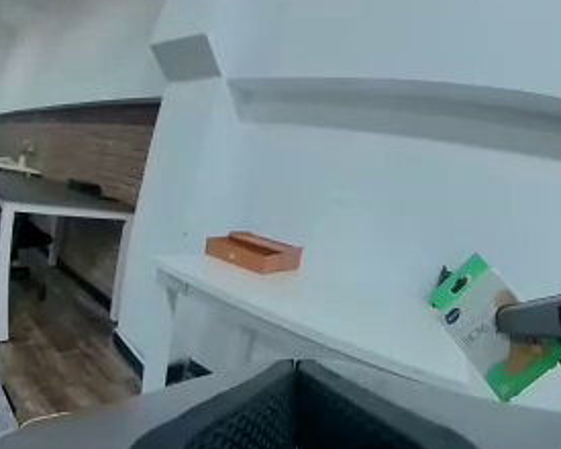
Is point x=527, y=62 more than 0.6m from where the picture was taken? Yes
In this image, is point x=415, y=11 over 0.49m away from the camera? Yes
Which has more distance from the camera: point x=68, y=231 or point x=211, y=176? point x=68, y=231
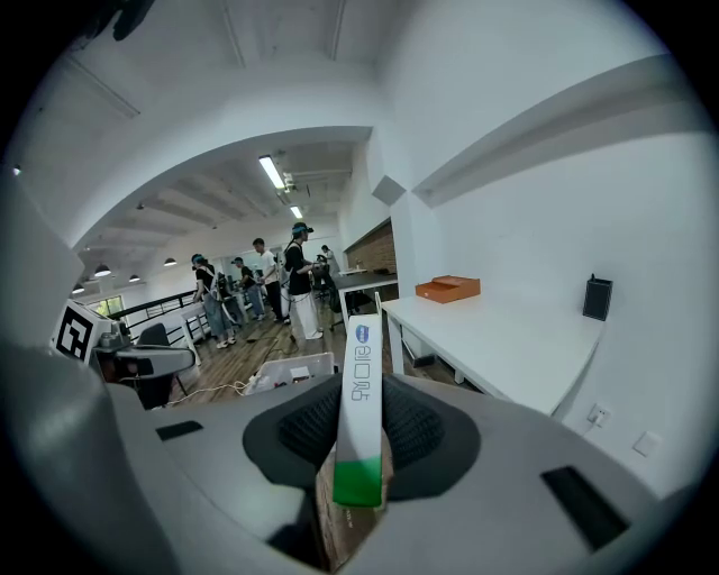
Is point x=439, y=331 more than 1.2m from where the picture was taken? No
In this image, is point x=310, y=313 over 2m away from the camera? Yes
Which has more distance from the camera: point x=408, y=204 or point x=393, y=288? point x=393, y=288
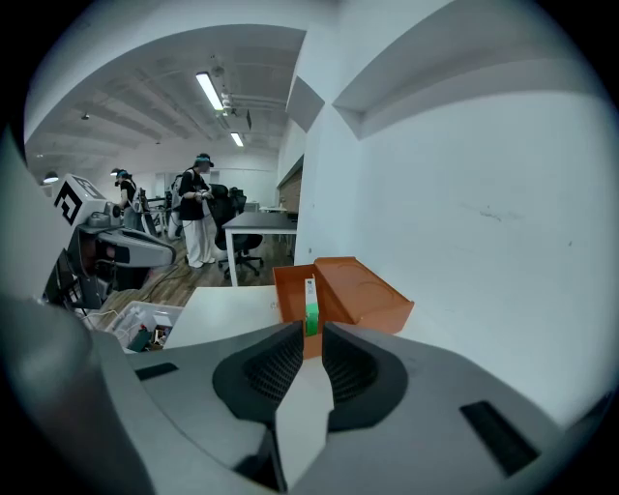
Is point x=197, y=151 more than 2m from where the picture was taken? Yes
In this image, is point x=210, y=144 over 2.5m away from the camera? Yes
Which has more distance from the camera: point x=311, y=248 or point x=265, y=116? point x=265, y=116
